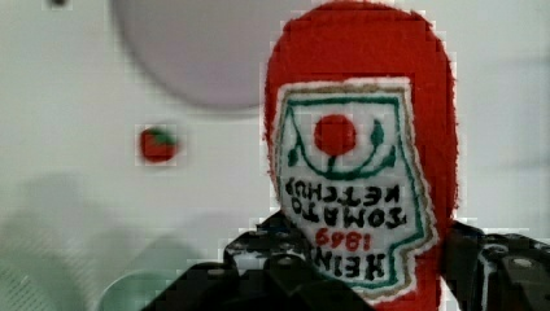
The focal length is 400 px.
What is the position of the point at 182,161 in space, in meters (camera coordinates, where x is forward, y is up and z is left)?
(0.462, -0.012, 0.114)

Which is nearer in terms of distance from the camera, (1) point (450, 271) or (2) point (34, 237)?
(1) point (450, 271)

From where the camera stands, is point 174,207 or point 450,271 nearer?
point 450,271

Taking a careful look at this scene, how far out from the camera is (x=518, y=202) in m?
0.443

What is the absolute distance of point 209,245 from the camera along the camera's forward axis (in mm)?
453

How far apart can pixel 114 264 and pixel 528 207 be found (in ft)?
1.532

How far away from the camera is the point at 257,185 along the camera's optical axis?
456 mm

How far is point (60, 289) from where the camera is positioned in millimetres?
455

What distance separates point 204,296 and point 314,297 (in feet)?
0.087

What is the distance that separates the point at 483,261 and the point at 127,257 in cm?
42.0

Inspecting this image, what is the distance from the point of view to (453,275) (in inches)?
5.38

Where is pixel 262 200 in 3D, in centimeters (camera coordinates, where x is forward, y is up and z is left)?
(45.5, -5.6, 2.1)

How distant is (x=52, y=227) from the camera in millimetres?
462

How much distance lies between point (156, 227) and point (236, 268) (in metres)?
0.376

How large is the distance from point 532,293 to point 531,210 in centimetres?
42.1

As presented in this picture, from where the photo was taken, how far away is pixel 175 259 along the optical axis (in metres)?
0.453

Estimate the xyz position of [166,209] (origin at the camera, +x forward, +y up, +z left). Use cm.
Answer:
(45.9, -6.7, 13.1)

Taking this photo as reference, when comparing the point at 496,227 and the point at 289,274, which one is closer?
the point at 289,274

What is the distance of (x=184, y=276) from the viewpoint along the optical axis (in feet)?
0.337

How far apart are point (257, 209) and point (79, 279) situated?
217 millimetres

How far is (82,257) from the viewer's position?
45.8 cm
